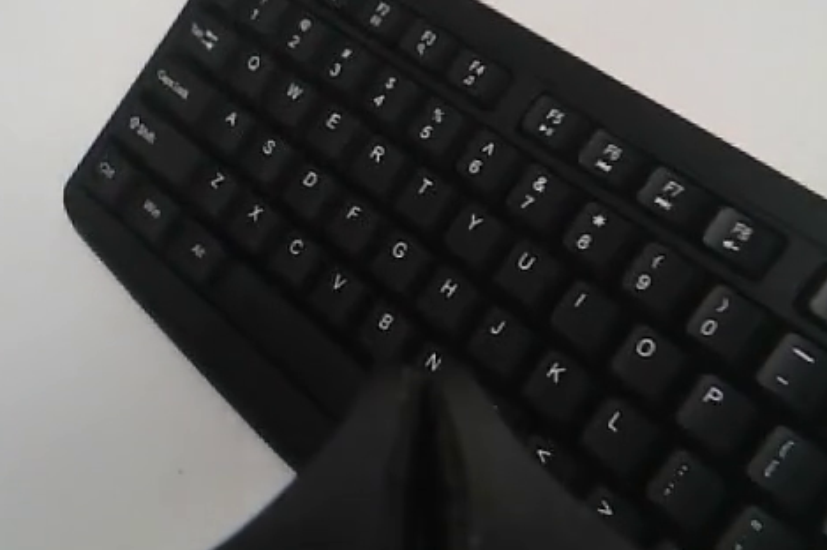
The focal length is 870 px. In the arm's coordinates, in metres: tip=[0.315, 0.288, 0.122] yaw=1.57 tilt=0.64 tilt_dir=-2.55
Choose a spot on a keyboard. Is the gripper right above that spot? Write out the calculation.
Keyboard: pixel (351, 175)
Spot straight below the gripper: (574, 429)
Gap right in the picture ~ -0.068 m
Gap up in the picture ~ 0.072 m
Picture right, in the arm's axes = (cos(yaw), sin(yaw)) = (cos(1.57), sin(1.57)) = (0.001, 1.000)
Picture up, in the arm's axes = (-sin(yaw), cos(yaw)) = (-1.000, 0.001)
Move = gap right * picture right + gap up * picture up = -0.068 * (0.001, 1.000) + 0.072 * (-1.000, 0.001) = (-0.072, -0.068) m
New position = tip + move = (0.315, 0.288) + (-0.072, -0.068) = (0.243, 0.220) m
Distance to move = sqrt((-0.072)**2 + (-0.068)**2) = 0.099 m
Lined up (within 0.02 m)? 0.099 >= 0.02, so no
